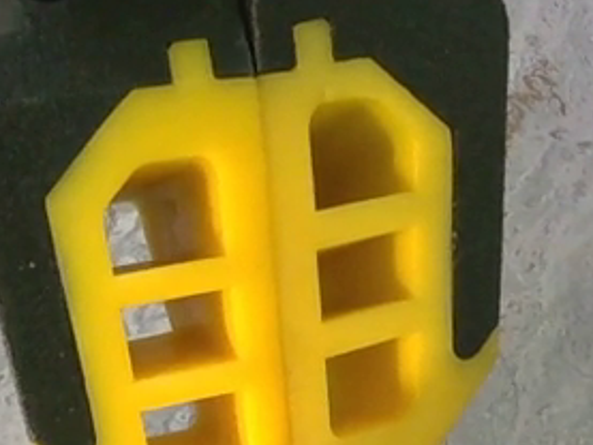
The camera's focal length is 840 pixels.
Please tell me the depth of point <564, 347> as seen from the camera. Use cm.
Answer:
23.1 cm.
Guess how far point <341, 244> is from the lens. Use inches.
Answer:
3.5 in.
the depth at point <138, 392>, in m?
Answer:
0.079 m.
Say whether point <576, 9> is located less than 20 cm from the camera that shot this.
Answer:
No.
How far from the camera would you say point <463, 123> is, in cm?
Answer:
8.5 cm.
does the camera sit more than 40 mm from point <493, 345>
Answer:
Yes.
